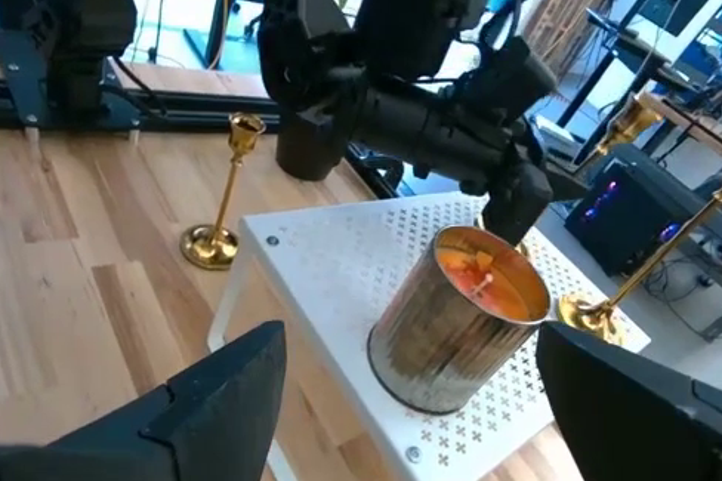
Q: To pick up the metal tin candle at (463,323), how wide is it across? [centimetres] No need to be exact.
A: 7 centimetres.
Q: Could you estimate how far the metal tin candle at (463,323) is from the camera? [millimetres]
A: 245 millimetres.
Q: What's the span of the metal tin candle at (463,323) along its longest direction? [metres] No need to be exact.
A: 0.12 metres.
